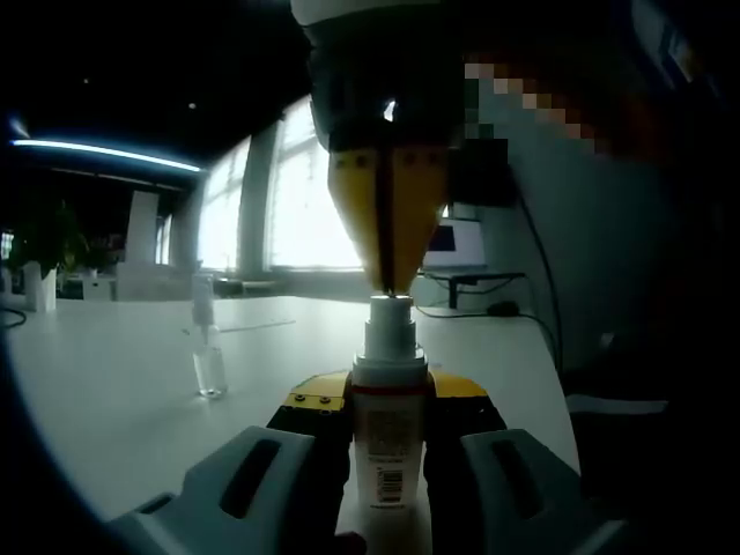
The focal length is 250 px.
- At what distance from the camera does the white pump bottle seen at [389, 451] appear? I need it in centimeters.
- 7.9 cm
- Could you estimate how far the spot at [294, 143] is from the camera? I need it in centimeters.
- 221.1 cm
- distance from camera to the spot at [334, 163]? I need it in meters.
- 0.097 m
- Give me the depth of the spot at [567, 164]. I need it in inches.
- 30.9 in
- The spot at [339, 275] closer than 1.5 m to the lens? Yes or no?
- no
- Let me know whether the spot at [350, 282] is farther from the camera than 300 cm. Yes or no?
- no
